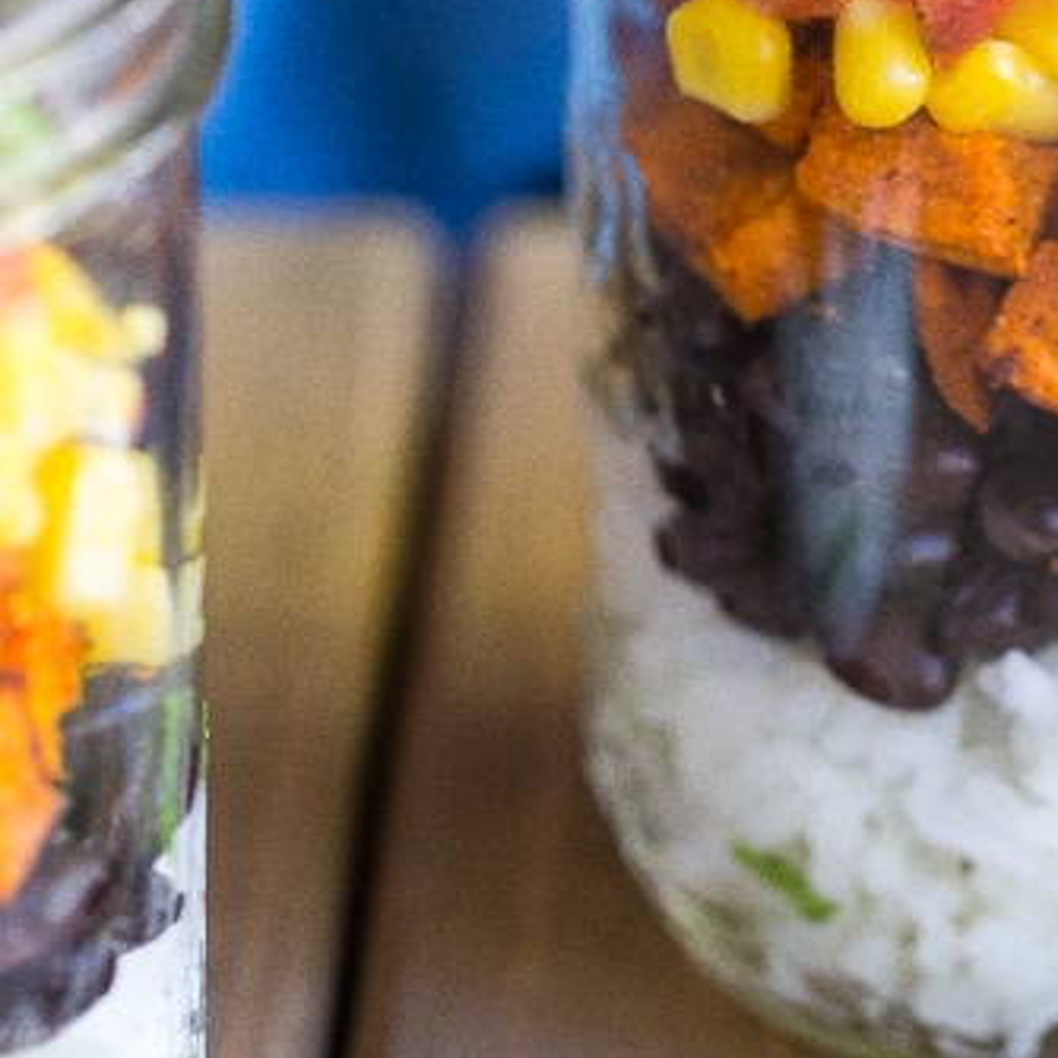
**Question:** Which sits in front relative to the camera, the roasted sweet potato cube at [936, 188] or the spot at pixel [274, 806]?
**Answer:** roasted sweet potato cube at [936, 188]

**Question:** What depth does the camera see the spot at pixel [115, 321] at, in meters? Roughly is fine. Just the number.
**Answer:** 0.34

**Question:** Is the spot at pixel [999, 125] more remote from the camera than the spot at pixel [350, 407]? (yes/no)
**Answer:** No.

